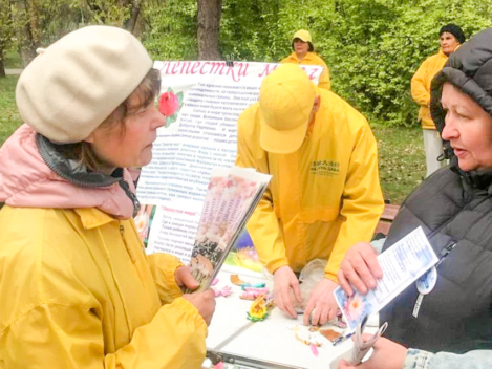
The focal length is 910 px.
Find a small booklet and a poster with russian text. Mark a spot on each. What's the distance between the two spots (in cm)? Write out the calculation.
Small booklet: pixel (225, 218), depth ≈ 200.5 cm
Poster with russian text: pixel (195, 143), depth ≈ 314.1 cm
Offset across the image ≈ 27.7 cm
Depth offset = 314.1 − 200.5 = 113.6 cm
Total distance = √(offset across the image² + depth offset²) = √(27.7² + 113.6²) = 116.9 cm
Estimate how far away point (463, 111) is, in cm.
187.2
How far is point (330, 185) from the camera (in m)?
2.58
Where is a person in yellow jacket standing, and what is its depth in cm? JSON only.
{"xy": [307, 183], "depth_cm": 259.7}
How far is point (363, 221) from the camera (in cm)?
252.8
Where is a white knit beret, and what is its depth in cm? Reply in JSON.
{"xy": [80, 82], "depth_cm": 172.6}
